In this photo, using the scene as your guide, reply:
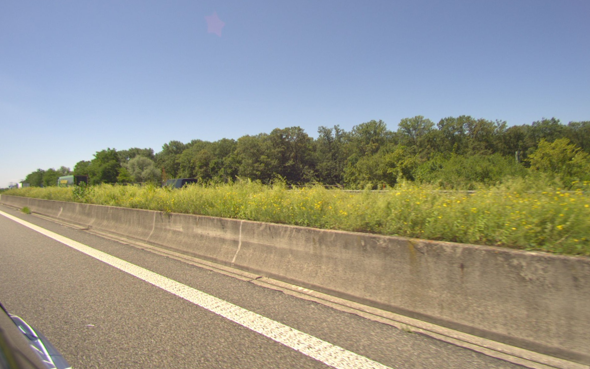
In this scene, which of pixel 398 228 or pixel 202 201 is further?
pixel 202 201

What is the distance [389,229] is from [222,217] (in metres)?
3.90

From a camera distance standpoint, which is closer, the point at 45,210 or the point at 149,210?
the point at 149,210

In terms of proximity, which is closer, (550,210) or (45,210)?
(550,210)

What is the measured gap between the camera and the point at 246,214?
636 cm

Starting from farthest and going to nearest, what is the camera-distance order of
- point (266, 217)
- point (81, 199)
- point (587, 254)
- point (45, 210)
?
1. point (45, 210)
2. point (81, 199)
3. point (266, 217)
4. point (587, 254)

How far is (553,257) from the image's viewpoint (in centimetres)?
293

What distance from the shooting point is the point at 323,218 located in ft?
16.3

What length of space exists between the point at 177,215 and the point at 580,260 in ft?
23.4

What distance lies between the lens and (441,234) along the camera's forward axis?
3.79m

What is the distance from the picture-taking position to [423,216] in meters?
4.01

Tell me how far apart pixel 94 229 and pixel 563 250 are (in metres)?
12.5

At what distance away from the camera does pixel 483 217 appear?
3.65 m

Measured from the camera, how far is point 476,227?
11.7ft

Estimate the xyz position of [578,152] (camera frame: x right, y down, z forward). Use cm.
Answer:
(2217, -245, 2513)

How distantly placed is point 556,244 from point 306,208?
3511 millimetres

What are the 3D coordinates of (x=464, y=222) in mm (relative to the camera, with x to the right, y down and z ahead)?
(1935, 423, 3671)

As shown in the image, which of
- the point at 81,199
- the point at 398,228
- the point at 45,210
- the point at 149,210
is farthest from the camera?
the point at 45,210

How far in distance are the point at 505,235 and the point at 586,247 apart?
0.65m

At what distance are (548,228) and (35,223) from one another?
17.6 m

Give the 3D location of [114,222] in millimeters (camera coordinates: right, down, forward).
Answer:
(-5861, 1183, 10341)

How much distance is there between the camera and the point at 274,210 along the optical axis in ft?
18.2

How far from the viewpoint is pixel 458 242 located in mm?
3636
